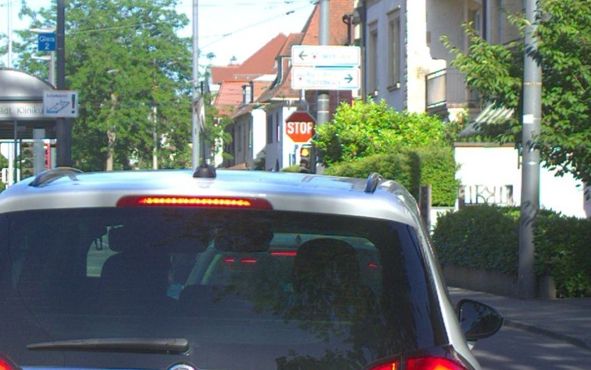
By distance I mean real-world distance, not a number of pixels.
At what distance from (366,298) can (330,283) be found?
6.7 inches

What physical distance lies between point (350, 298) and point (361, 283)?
0.29ft

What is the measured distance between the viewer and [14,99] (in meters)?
31.3

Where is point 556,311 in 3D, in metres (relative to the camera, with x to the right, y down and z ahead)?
(3.60, 1.73, 31.23)

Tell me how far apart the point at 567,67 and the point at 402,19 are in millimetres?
36228

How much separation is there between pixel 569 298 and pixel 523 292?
2598 millimetres

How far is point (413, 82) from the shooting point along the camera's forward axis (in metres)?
69.5

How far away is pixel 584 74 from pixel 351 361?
95.6ft

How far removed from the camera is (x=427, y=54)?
6753 cm

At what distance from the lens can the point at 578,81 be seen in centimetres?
3511

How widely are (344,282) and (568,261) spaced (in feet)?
93.7

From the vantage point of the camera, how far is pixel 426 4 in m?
68.0

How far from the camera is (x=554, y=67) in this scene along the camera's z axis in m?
34.9

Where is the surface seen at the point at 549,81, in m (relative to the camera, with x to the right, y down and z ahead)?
(3.90, -1.58, 34.92)

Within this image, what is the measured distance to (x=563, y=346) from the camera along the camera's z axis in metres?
25.2

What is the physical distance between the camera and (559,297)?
34641 millimetres

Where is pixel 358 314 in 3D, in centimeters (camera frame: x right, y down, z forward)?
(18, 36, 624)

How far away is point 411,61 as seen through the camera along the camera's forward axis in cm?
7063
